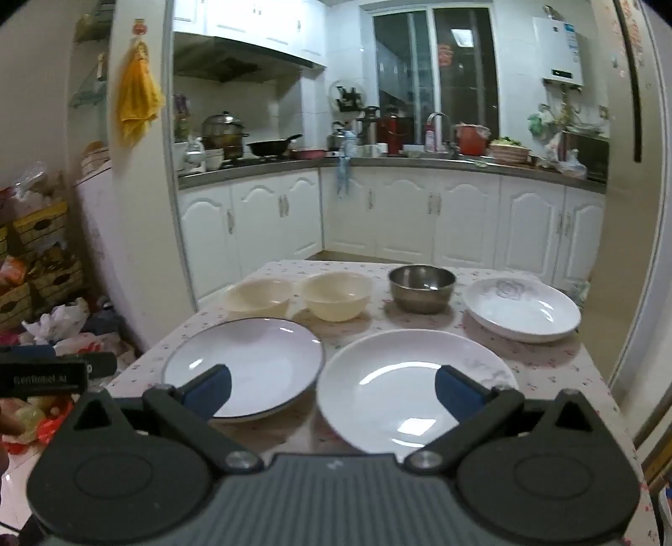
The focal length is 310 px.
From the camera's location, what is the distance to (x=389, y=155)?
1951 millimetres

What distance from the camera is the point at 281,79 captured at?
187.0cm

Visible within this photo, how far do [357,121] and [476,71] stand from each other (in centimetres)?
97.7

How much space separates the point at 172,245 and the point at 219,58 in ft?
3.852

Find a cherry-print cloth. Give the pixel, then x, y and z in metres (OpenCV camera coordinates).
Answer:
[546,361], at (0.229, 0.073, 0.284)

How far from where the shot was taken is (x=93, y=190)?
0.682 metres

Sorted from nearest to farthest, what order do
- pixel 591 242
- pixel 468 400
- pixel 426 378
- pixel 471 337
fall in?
1. pixel 468 400
2. pixel 426 378
3. pixel 471 337
4. pixel 591 242

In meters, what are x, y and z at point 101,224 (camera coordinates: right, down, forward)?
(-0.685, -0.204, 0.714)

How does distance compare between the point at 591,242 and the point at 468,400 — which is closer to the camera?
the point at 468,400

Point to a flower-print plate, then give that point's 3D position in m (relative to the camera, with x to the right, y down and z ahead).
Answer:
(523, 309), at (0.270, 0.021, 0.401)

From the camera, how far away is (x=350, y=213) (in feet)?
6.042

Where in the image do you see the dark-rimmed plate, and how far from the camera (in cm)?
(252,361), 31.3 cm

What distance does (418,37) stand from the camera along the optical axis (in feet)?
5.680

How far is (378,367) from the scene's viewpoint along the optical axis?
301 millimetres

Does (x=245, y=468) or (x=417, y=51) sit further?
(x=417, y=51)

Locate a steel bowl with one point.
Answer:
[421,287]

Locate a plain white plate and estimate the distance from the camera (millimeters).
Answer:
(399, 391), 270 millimeters

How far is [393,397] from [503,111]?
210.6 centimetres

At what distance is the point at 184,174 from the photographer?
1.090 meters

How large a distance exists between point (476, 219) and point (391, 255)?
540 mm

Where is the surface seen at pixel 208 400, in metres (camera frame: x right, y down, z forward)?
(-0.047, 0.039, 0.104)

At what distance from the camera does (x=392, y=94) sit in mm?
1998

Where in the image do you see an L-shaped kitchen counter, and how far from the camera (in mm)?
[420, 164], 1547 mm
